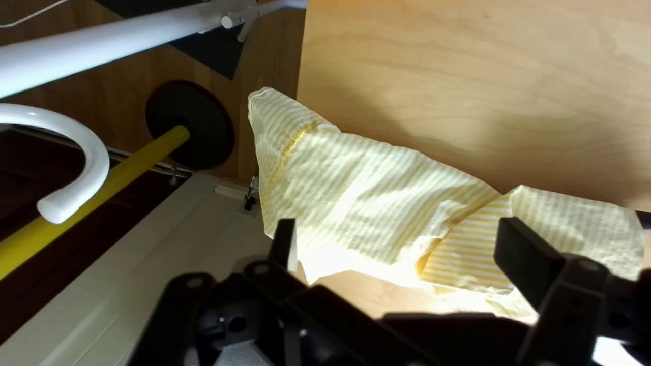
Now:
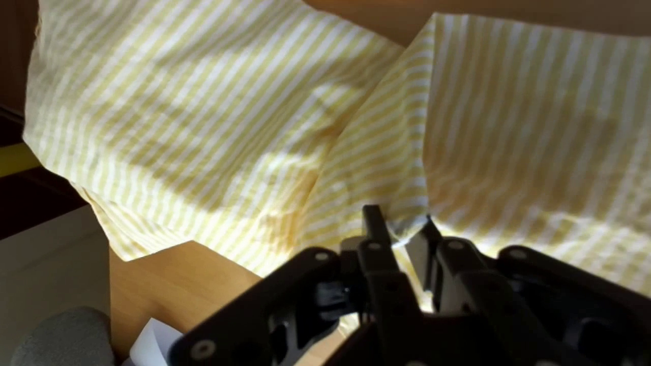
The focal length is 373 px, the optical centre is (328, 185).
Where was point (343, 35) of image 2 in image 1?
[455, 176]
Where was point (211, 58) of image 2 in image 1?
[386, 193]
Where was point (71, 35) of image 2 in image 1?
[314, 192]
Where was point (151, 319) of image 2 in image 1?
hidden
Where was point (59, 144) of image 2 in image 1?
[303, 242]
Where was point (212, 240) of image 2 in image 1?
[383, 276]
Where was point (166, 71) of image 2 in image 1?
[362, 202]
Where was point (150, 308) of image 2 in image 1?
hidden
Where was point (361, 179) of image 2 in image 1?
[478, 252]
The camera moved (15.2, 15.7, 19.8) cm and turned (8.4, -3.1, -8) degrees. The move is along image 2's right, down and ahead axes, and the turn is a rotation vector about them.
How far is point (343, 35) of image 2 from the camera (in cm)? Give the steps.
Same point in image 1: (455, 176)
Lens distortion: small
With the camera's turn undone = (455, 176) rotated by (-8.4, 3.1, 8) degrees = (476, 251)
Disparity in y = 251 − 35 = 216 px
Pixels from centre = 251 − 185 = 66 px
Depth = (focal length × move down − pixels from centre × move ahead) / disparity = (373 × 15.7 − 66 × 19.8) / 216 = (5856.1 − 1306.8) / 216 = 4549.3 / 216 = 21.1 cm
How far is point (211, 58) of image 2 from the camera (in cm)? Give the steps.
Same point in image 1: (386, 193)
Lens distortion: small
With the camera's turn undone = (386, 193) rotated by (-8.4, 3.1, 8) degrees = (402, 258)
Disparity in y = 258 − 58 = 200 px
Pixels from centre = 258 − 185 = 73 px
Depth = (focal length × move down − pixels from centre × move ahead) / disparity = (373 × 15.7 − 73 × 19.8) / 200 = (5856.1 − 1445.4) / 200 = 4410.7 / 200 = 22.1 cm
